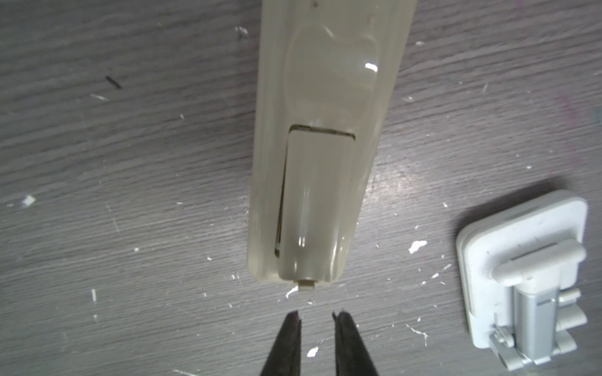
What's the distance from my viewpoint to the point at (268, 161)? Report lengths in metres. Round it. 0.09 metres
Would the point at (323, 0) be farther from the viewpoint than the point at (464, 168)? no
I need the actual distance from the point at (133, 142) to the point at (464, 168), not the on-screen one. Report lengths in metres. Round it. 0.15 metres
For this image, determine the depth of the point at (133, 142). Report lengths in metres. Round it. 0.11 metres
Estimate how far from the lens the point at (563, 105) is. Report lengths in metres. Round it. 0.11 metres
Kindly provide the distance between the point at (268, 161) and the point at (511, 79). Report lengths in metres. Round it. 0.11 metres
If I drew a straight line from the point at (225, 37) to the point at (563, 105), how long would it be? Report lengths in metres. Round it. 0.15 metres
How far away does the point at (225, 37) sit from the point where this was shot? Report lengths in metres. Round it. 0.09 metres
